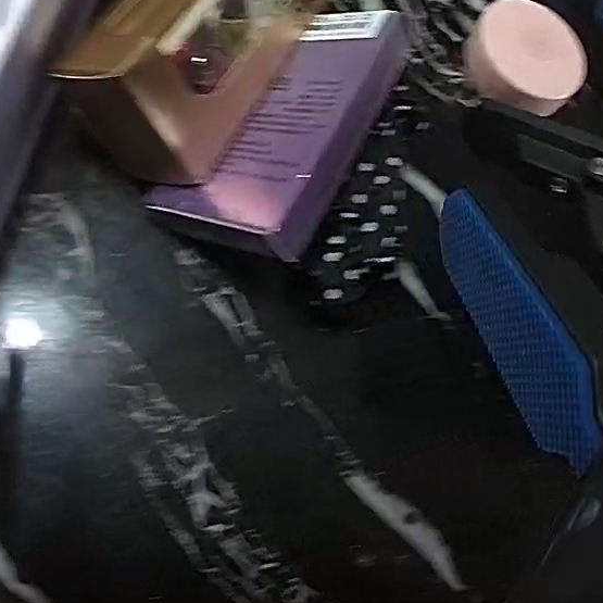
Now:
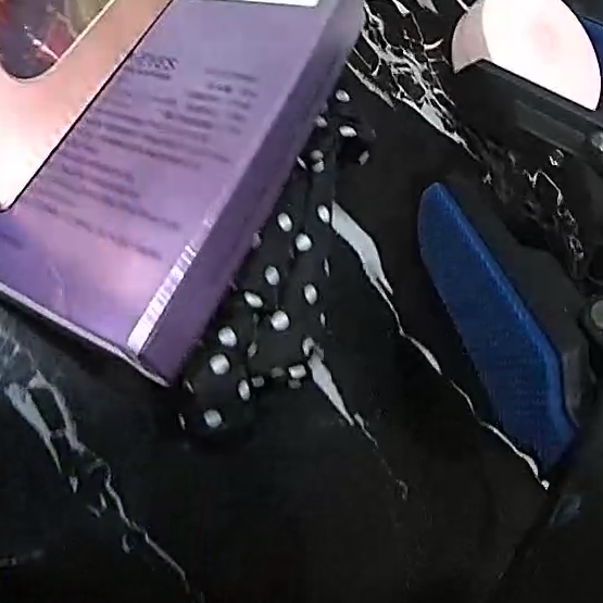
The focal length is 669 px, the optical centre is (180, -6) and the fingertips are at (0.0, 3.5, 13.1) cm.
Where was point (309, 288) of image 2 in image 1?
[388, 206]
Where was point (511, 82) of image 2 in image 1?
[513, 117]
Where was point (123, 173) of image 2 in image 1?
[261, 143]
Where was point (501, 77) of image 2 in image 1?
[505, 114]
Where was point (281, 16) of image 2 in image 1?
[353, 45]
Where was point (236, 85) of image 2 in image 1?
[326, 87]
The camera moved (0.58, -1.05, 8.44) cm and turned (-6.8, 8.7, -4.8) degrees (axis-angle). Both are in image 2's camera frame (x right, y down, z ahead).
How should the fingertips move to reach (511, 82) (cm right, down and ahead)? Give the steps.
In image 1: (513, 117)
Lens distortion: too large to triangulate
Depth by eye ≈ 15.9 cm
Right of the camera ≈ 8.7 cm
Down from the camera ≈ 2.3 cm
From the fingertips = (right, down, depth) − fingertips = (8.7, 2.3, 15.9) − (0.0, 3.5, 13.1) = (8.7, -1.2, 2.8) cm
Would the fingertips close on that exact spot? no
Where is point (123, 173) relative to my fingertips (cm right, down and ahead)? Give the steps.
In image 1: (261, 143)
Lens distortion: small
With the camera's turn undone = (261, 143) rotated by (6.8, -8.7, 4.8) degrees = (149, 63)
Shift in y = 63 − 173 = -110 px
Pixels from centre = 63 − (-6) = 69 px
Depth = (focal length × move down − pixels from centre × move ahead) ÷ shift = (669 × (-1.05) − 69 × 8.44) ÷ (-110) = (-702.45 − 582.36) ÷ (-110) = -1284.81 ÷ (-110) = 11.7 cm
Right of the camera = (x − centre x) × depth ÷ focal length = (123 − 180) × 11.7 ÷ 669 = -1.0 cm
Down from the camera = (y − centre y) × depth ÷ focal length = (173 − (-6)) × 11.7 ÷ 669 = 3.1 cm
From the fingertips = (right, down, depth) − fingertips = (-1.0, 3.1, 11.7) − (0.0, 3.5, 13.1) = (-1.0, -0.4, -1.4) cm
Would the fingertips close on that exact spot? yes
